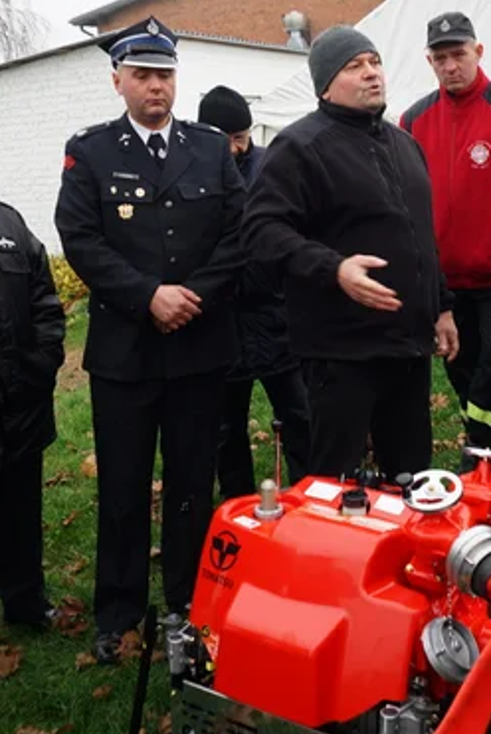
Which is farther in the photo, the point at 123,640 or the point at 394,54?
the point at 394,54

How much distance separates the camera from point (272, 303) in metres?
5.07

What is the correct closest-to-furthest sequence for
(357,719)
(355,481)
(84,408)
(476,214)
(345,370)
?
(357,719)
(355,481)
(345,370)
(476,214)
(84,408)

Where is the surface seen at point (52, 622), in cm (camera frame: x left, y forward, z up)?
(88, 438, -117)

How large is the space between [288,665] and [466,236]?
3.01 meters

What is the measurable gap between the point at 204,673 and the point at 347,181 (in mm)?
1851

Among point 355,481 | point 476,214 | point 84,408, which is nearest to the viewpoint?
point 355,481

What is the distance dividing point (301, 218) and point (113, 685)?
78.9 inches

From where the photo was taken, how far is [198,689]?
2.77 metres

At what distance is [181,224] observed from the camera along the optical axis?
3.81 meters

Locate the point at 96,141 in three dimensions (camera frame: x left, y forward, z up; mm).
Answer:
(621, 3799, 947)

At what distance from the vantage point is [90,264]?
3.72 m

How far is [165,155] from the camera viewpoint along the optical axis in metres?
3.81

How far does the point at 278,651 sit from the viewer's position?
2.45 meters

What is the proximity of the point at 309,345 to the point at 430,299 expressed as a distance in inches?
20.9

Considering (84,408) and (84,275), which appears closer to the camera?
(84,275)

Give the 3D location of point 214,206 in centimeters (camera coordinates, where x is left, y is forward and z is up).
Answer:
(13, 389, 69)

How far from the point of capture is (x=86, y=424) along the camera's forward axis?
800cm

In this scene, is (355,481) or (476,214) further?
(476,214)

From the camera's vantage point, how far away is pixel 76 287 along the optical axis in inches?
582

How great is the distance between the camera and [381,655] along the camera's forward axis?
7.78 ft

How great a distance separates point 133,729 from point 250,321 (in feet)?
8.21

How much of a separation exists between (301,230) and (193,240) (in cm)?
51
